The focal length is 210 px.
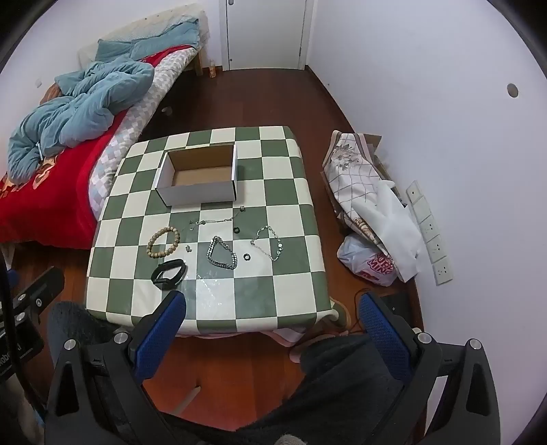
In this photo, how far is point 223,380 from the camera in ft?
2.12

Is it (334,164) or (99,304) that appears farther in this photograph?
(334,164)

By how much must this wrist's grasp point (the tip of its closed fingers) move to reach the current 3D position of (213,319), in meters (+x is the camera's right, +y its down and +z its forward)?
(-0.110, 0.125, 0.230)

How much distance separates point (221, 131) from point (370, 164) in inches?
26.85

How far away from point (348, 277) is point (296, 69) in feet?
7.75

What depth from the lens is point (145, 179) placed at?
50.4 centimetres

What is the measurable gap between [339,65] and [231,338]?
187.3 cm

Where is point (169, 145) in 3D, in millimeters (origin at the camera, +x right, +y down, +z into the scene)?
(-323, -272, 568)

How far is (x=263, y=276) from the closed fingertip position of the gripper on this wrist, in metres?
0.28

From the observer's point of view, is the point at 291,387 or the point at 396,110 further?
the point at 396,110

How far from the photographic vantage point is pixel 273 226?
45.6cm

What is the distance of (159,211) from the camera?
460 mm

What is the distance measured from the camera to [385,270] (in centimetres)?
70.0

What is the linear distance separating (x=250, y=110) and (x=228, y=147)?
1173 mm

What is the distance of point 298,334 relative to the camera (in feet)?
1.40

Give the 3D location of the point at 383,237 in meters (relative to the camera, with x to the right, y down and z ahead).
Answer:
(0.378, 0.017, 0.643)

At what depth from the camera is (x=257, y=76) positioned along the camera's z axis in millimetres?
1752

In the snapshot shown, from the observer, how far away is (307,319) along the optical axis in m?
0.37

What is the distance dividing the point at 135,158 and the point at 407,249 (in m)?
0.97

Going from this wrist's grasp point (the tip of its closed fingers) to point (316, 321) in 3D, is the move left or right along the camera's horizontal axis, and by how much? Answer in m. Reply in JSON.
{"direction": "right", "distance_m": 0.085}

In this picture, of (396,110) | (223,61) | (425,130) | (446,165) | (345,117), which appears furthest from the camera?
(223,61)

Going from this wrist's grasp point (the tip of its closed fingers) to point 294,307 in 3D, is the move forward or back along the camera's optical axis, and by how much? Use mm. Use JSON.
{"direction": "forward", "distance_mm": 249}

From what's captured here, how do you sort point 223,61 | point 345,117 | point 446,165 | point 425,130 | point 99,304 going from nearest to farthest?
point 99,304
point 446,165
point 425,130
point 345,117
point 223,61

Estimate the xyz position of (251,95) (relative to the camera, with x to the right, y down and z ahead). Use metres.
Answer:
(-0.177, -1.176, 1.528)

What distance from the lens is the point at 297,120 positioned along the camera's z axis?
1.37 metres

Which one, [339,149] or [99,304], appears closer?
[99,304]

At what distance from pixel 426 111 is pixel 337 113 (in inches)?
37.42
